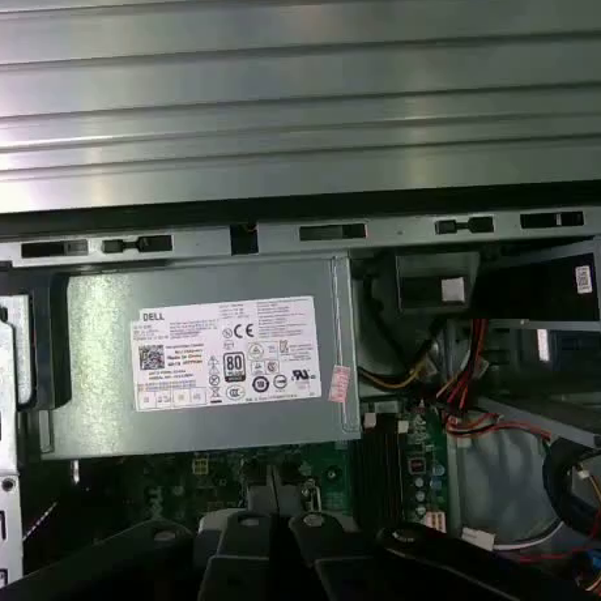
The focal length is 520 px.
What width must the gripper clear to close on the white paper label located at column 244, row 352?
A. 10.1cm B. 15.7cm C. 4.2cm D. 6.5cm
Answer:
C
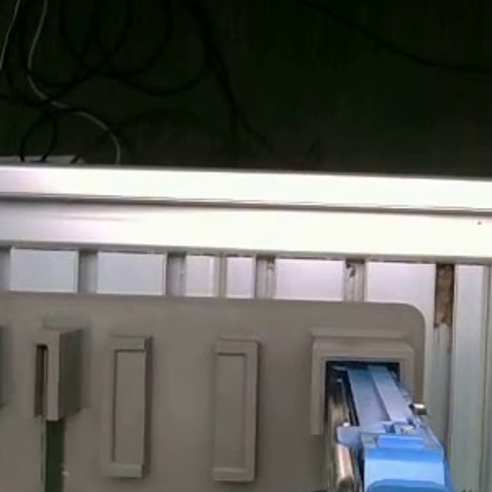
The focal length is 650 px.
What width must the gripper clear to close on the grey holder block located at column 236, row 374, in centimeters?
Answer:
1.8cm.
